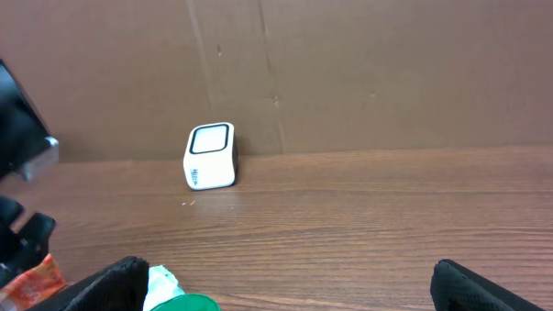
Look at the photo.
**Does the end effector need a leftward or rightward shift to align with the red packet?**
left

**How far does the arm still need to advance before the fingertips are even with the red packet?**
It's 18.2 centimeters.

